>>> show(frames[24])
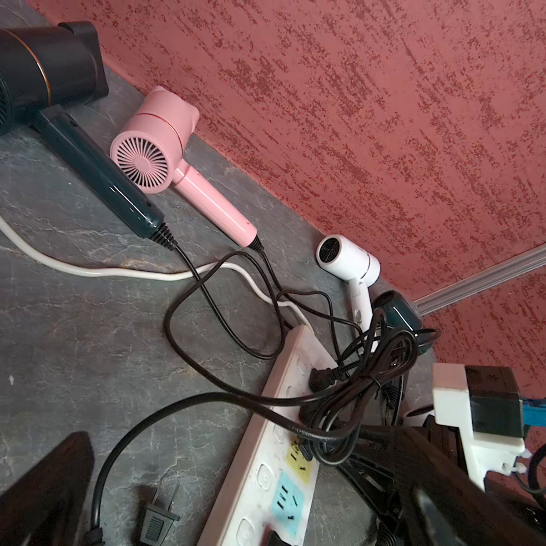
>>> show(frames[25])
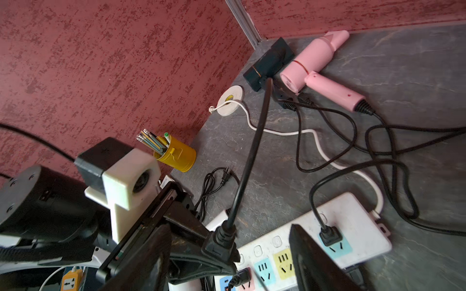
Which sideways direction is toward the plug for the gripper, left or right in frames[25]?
right
